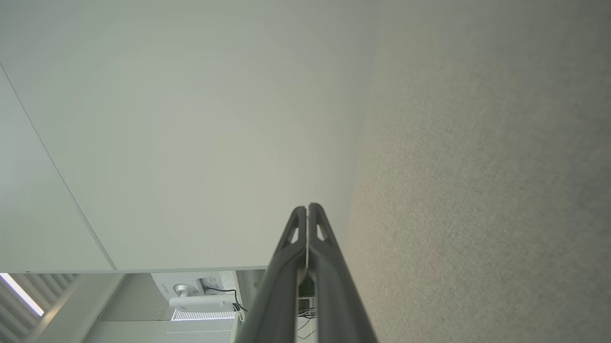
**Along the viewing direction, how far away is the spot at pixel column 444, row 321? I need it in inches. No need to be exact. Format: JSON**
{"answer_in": 7}

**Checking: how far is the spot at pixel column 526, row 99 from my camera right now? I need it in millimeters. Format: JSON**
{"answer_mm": 102}

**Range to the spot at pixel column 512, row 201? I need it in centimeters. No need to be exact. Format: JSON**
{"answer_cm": 11}

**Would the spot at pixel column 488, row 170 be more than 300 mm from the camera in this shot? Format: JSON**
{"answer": false}

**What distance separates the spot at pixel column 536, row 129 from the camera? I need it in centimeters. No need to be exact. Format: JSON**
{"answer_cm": 10}

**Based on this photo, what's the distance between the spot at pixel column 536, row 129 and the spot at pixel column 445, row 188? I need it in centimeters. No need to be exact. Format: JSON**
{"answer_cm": 7}

